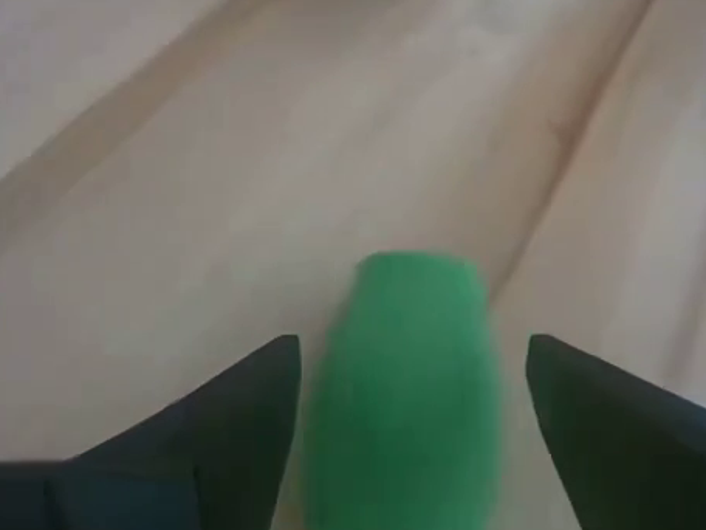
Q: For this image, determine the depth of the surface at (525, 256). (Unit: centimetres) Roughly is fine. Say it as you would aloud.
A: eighteen centimetres
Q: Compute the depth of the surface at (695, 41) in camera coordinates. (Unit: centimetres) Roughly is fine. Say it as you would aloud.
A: twenty-six centimetres
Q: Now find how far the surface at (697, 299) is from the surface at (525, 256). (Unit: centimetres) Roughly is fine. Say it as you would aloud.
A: eight centimetres
